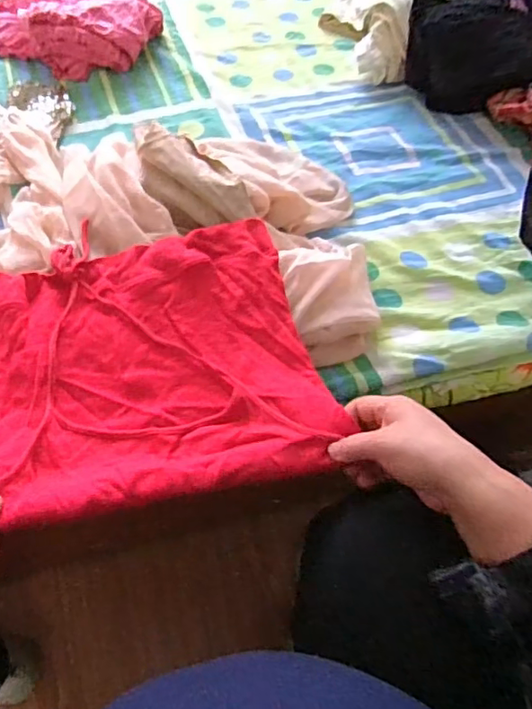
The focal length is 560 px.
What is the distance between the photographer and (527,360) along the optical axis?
0.681 metres

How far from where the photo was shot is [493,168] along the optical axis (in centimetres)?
81.6

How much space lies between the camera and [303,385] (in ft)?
1.854

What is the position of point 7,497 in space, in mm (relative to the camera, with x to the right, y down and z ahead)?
(-224, 123, 445)

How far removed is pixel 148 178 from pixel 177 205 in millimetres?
49

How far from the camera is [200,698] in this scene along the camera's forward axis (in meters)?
0.385

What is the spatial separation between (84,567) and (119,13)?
0.865 meters

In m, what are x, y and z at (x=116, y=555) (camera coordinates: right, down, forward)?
(-0.252, 0.334, 0.883)

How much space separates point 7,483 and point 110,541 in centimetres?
47.2

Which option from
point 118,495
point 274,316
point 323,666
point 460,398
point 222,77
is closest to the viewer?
point 323,666

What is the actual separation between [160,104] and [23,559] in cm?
73.2

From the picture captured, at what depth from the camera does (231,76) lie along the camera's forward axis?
0.876 m

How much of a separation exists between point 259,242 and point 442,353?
0.230m

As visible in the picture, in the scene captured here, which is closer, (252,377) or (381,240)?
(252,377)

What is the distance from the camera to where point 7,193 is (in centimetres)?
69.3

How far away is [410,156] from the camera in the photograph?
82.6 centimetres

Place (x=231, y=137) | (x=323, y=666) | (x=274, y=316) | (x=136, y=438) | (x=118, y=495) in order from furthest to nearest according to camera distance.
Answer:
1. (x=231, y=137)
2. (x=274, y=316)
3. (x=136, y=438)
4. (x=118, y=495)
5. (x=323, y=666)

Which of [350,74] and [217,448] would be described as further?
[350,74]

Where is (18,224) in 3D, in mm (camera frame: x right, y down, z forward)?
(-290, -152, 615)

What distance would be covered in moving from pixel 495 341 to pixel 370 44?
19.79 inches

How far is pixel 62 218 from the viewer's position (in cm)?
64.1

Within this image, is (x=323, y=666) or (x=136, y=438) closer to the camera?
(x=323, y=666)

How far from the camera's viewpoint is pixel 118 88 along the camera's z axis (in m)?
0.836
